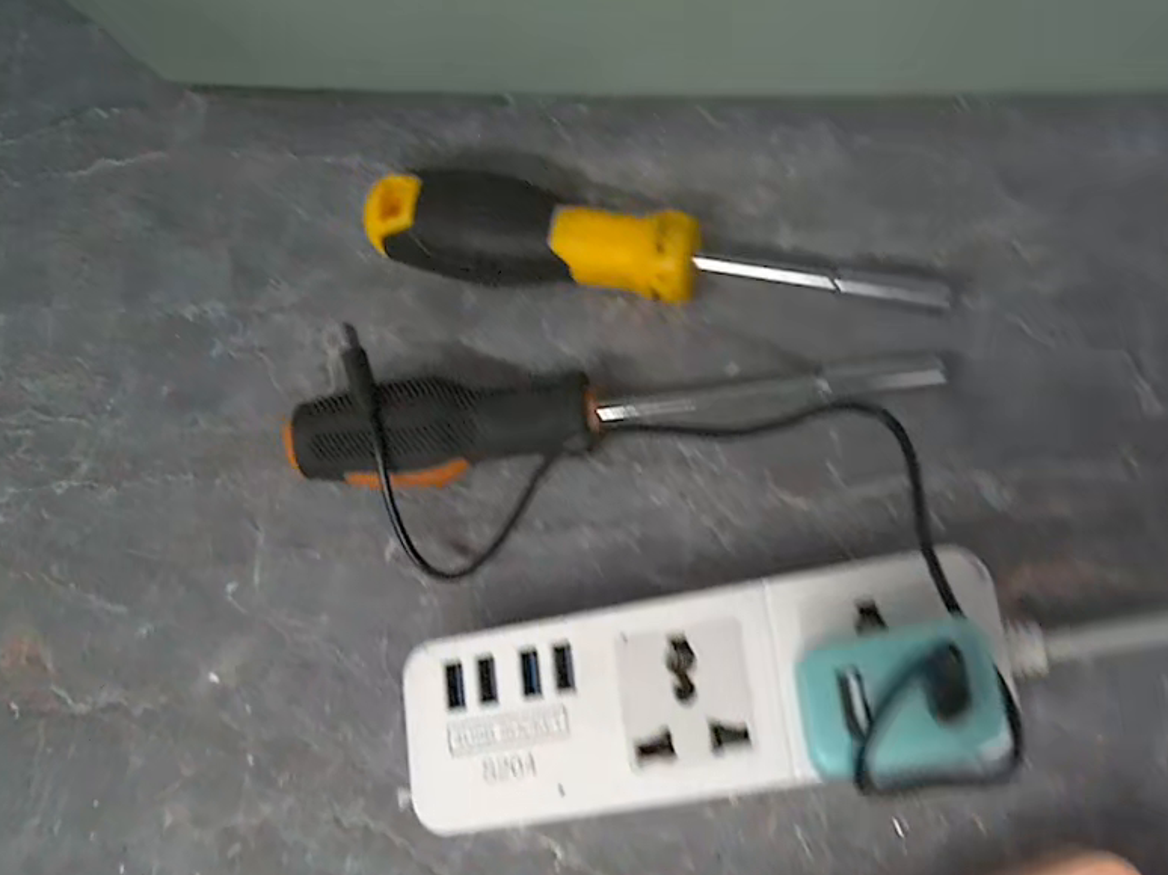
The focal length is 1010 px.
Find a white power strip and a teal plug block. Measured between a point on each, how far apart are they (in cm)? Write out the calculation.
White power strip: at (630, 706), depth: about 26.6 cm
Teal plug block: at (931, 744), depth: about 20.7 cm
Gap in the image plane: about 6.1 cm
Depth gap = 26.6 - 20.7 = 5.9 cm
Distance = sqrt(gap in the image plane^2 + depth gap^2) = sqrt(6.1^2 + 5.9^2) = 8.5 cm
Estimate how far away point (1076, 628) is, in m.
0.274
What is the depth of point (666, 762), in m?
0.261
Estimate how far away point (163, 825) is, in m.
0.323
